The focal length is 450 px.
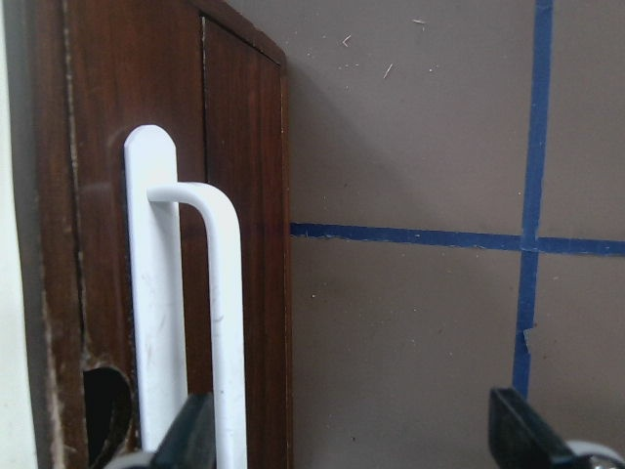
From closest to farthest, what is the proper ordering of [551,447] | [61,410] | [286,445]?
[551,447] < [61,410] < [286,445]

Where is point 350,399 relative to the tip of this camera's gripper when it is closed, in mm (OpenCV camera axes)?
(14, 59, 166)

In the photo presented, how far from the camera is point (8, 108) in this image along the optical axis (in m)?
0.124

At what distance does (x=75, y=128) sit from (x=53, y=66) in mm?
18

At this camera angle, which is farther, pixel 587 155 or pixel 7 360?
pixel 587 155

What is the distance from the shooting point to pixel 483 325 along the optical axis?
0.293m

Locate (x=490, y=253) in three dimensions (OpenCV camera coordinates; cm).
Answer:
(11.2, 1.1, 28.7)

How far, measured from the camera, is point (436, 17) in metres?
0.283

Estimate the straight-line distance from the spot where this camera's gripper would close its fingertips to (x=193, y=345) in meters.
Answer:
0.077

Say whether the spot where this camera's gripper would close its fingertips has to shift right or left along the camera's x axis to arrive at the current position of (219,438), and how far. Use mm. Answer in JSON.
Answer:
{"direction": "left", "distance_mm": 48}

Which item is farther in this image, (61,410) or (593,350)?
(593,350)

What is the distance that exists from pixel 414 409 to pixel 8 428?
25.0 centimetres

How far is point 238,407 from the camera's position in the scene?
6.80 inches

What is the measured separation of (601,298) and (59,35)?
0.981ft

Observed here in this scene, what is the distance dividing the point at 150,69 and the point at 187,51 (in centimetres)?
3.0

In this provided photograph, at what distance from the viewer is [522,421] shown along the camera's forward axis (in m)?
0.122

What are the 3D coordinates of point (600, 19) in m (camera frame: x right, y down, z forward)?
(0.163, -0.124, 0.257)

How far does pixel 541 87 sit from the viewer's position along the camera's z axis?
26.9 centimetres

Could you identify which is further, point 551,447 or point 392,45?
point 392,45

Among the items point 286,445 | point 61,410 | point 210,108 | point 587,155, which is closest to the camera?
point 61,410

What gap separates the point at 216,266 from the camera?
16.1 centimetres

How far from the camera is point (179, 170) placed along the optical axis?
7.58 inches

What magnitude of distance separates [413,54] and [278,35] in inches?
3.74

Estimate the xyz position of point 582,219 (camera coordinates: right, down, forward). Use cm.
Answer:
(16.0, -1.0, 27.0)

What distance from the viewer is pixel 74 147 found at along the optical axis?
0.139 m

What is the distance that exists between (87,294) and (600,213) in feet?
0.892

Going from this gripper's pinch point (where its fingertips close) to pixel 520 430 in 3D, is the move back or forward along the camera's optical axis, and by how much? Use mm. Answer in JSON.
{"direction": "back", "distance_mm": 37}
